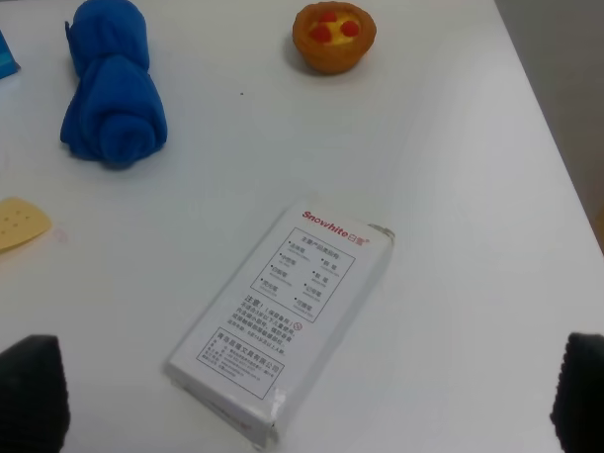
the surface at (185, 10) distance from lens ... 599 mm
the surface at (436, 17) to the surface at (91, 310) depth separation ... 187 mm
the surface at (263, 377) distance from lens ... 321 mm
camera range to the surface at (435, 256) ... 399 mm
d(the surface at (263, 377), the surface at (296, 168)) ... 185 mm
the surface at (330, 246) depth from viewpoint ... 370 mm
the surface at (296, 168) depth (from camera) ... 456 mm
line length the surface at (330, 246) to the surface at (91, 310) ... 159 mm
